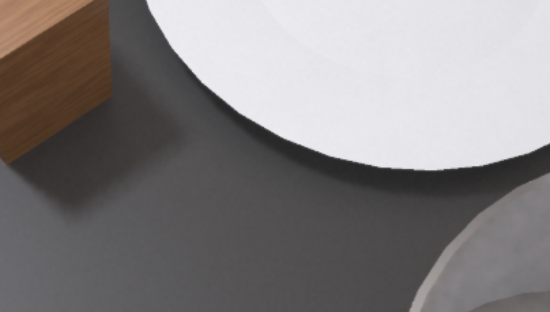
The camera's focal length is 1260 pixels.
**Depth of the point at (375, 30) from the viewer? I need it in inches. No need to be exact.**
23 inches

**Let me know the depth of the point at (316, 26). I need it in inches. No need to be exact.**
23 inches

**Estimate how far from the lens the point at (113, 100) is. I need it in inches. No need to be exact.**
22 inches

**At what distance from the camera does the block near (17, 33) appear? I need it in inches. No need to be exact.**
19 inches

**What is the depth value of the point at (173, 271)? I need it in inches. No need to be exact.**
20 inches

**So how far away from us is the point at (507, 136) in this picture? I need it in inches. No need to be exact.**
22 inches

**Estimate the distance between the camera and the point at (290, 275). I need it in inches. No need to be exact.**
21 inches

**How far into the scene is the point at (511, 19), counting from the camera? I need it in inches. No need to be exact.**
23 inches

